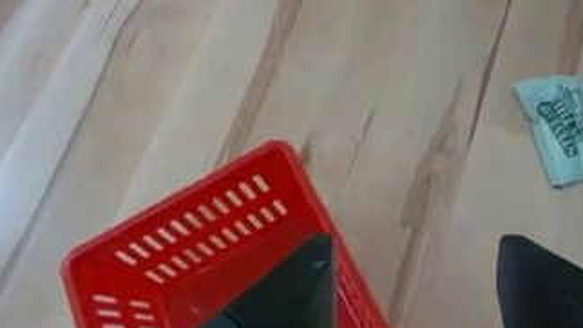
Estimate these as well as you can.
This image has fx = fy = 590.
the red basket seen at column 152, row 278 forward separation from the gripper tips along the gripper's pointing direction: 15.2 cm
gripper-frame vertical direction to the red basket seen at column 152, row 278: down
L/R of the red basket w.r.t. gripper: left
